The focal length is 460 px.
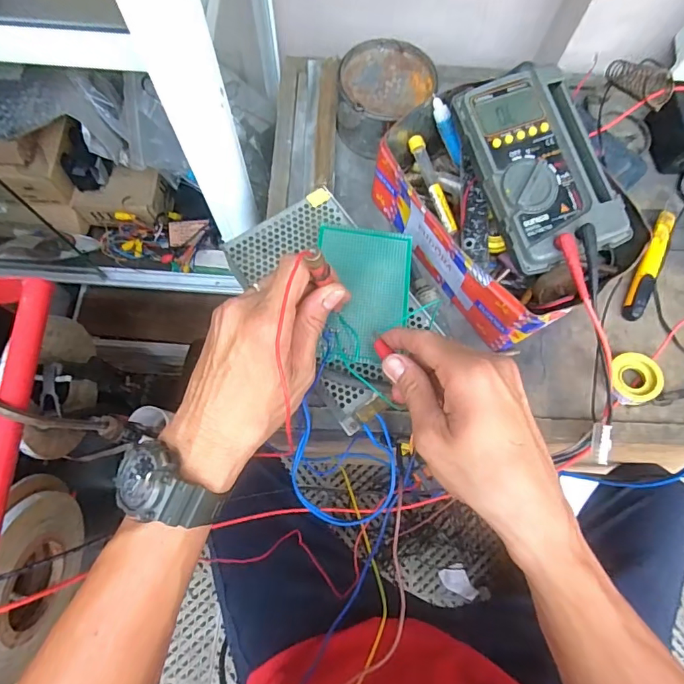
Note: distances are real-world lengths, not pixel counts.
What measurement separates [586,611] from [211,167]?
441 millimetres

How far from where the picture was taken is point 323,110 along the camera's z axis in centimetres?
52.1

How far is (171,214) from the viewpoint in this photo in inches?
29.84

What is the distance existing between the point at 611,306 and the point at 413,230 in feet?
0.718

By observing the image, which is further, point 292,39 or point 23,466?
point 292,39

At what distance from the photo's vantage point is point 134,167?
73.4cm

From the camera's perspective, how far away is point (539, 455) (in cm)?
27.9

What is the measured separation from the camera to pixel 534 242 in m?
0.379

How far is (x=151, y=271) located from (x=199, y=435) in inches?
20.54

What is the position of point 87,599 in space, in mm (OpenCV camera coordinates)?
(-155, 157, 281)

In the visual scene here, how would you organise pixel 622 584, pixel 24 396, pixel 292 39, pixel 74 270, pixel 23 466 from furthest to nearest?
pixel 74 270, pixel 292 39, pixel 622 584, pixel 23 466, pixel 24 396

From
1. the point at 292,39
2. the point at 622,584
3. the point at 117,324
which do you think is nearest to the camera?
the point at 622,584

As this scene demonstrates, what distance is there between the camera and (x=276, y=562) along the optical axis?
1.898 ft

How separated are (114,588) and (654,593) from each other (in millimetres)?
599

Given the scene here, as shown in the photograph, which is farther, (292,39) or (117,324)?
(117,324)

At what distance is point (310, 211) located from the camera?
16.65 inches

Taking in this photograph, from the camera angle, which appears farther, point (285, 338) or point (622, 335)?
point (622, 335)

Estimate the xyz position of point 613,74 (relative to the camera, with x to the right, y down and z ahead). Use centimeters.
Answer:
(29.3, -28.9, 49.9)

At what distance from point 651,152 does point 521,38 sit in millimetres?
237

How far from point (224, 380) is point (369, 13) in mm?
567

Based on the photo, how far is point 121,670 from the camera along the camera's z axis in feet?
0.894

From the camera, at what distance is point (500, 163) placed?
39.0 cm

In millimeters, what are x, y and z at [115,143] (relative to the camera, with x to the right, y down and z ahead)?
(-314, -275, 640)
